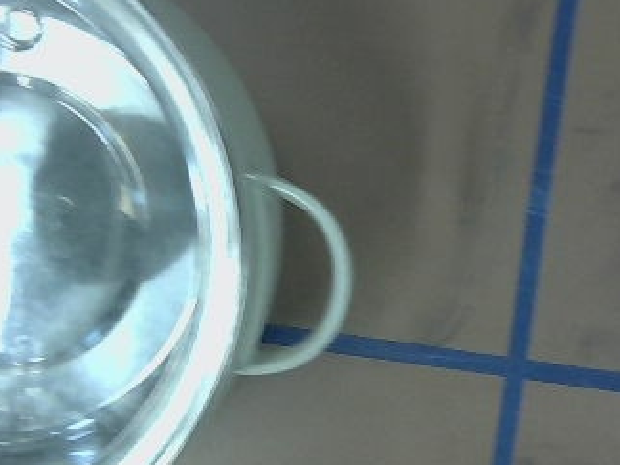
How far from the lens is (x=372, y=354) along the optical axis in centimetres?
43.9

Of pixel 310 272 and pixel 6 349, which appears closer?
pixel 6 349

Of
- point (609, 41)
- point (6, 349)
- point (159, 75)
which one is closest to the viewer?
point (159, 75)

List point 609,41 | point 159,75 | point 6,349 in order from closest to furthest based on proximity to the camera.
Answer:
1. point 159,75
2. point 6,349
3. point 609,41

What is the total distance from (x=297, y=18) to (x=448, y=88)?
0.265ft

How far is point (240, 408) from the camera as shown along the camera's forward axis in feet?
1.46

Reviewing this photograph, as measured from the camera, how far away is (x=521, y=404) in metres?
0.44

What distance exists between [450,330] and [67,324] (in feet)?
0.60

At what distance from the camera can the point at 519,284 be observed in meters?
0.43

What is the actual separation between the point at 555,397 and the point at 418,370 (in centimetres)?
7.0

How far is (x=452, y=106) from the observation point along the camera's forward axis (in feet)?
1.40

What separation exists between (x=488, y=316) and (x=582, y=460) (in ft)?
0.28

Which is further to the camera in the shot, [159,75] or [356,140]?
[356,140]

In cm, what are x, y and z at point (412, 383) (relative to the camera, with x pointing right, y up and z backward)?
(5.1, -7.5, -44.0)

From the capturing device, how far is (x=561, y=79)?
1.389ft

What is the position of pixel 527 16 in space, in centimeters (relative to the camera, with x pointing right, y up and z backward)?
(10.4, 10.4, -42.1)

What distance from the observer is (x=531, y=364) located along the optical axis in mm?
436

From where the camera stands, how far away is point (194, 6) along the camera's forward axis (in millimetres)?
427

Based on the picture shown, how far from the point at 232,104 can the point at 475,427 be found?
20.4 centimetres

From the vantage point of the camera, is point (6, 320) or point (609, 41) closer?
point (6, 320)

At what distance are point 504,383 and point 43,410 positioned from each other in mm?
219

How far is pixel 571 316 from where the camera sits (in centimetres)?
43.4

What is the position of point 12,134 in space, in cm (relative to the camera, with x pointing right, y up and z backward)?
(-12.0, 4.0, -36.1)
